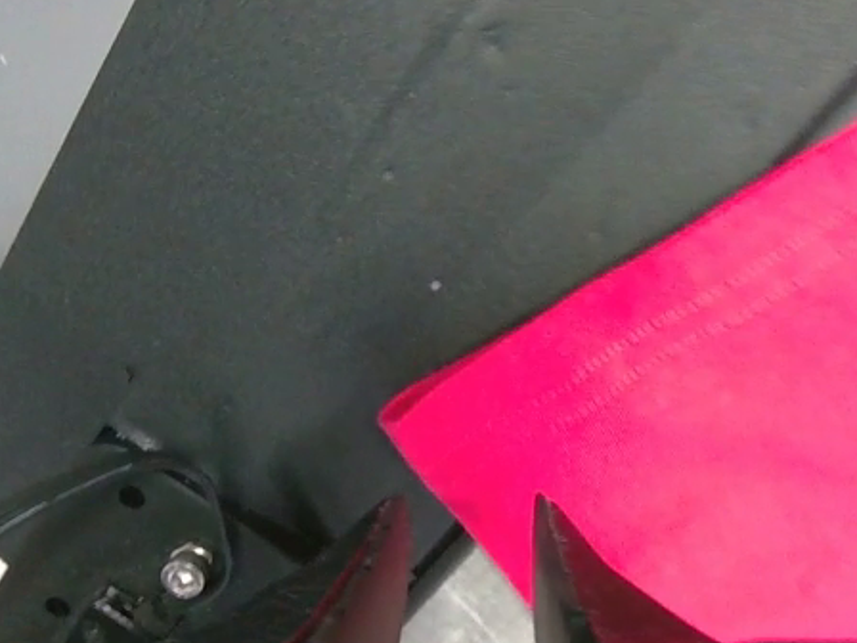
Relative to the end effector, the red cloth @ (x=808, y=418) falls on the right.
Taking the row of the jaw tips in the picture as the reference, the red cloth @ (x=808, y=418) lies above it.
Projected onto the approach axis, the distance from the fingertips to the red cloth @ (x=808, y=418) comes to 0.029 m.
